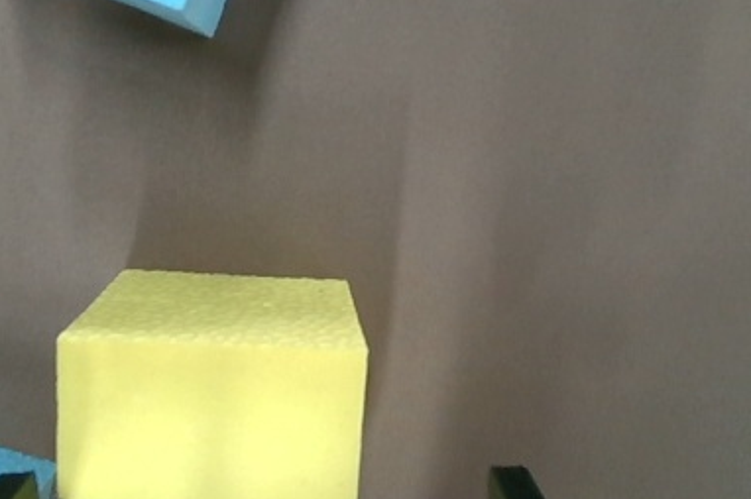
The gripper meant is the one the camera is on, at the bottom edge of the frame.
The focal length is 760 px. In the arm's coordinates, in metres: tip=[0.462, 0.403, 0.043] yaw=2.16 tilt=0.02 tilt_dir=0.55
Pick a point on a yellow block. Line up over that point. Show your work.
Yellow block: pixel (209, 450)
Where the gripper would land: (265, 482)
Offset right in the image ≈ -0.010 m
Offset up in the image ≈ 0.016 m
Image right, in the arm's axes = (cos(yaw), sin(yaw)) = (cos(2.16), sin(2.16)) = (-0.556, 0.831)
Image up, in the arm's axes = (-sin(yaw), cos(yaw)) = (-0.831, -0.556)
Move = offset right × image right + offset up × image up = -0.010 × (-0.556, 0.831) + 0.016 × (-0.831, -0.556) = (-0.008, -0.017) m
New position = tip + move = (0.462, 0.403) + (-0.008, -0.017) = (0.454, 0.386) m
Length of the move = √((-0.008)² + (-0.017)²) = 0.019 m
Lined up before the move (within 0.02 m)? 0.019 < 0.02, so yes
